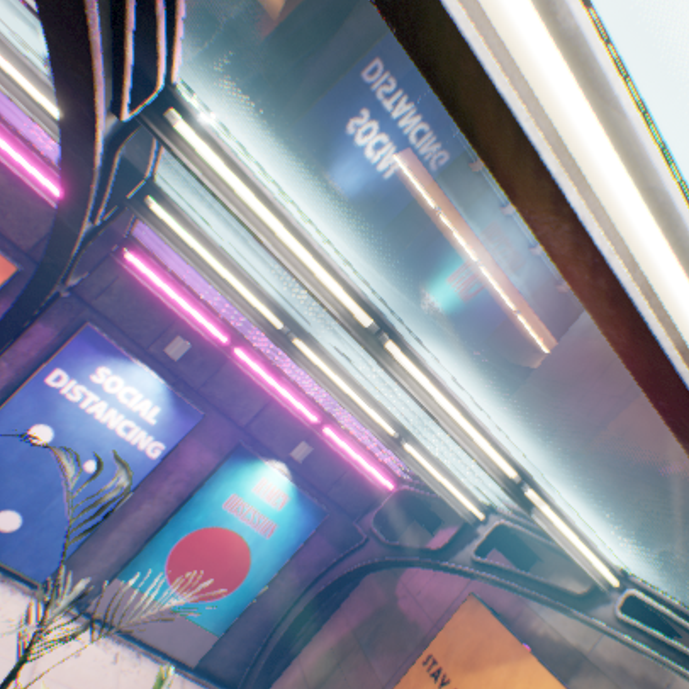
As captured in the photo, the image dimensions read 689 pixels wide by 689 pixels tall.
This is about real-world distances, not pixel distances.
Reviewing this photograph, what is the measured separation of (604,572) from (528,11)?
6.65m

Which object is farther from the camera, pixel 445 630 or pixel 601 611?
pixel 445 630

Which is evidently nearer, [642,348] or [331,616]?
[642,348]

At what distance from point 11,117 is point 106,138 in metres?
7.16

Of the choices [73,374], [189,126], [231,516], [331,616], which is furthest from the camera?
[331,616]

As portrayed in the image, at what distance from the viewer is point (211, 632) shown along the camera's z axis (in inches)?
461

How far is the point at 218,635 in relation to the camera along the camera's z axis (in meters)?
11.8

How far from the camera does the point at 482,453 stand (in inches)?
215

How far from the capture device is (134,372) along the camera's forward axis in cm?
1086

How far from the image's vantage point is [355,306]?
4823 millimetres

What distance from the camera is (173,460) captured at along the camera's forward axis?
37.2ft

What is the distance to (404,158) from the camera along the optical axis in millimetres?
17761

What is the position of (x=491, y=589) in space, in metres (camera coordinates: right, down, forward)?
(2.80, 4.69, 9.62)

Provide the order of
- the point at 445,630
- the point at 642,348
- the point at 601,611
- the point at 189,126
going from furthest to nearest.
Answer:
the point at 445,630 → the point at 601,611 → the point at 189,126 → the point at 642,348

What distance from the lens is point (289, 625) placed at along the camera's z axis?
35.5 ft

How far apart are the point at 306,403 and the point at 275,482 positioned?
2.14 metres

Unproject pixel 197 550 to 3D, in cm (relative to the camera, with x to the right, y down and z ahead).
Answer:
(-300, 437, 1148)

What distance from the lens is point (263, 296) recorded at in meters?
7.54

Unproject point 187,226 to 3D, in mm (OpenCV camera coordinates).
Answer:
(-1867, -1393, 7216)

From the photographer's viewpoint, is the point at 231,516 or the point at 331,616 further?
the point at 331,616

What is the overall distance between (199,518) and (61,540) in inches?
95.0

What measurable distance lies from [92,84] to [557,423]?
10943 mm

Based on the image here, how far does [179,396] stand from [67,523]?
3109mm
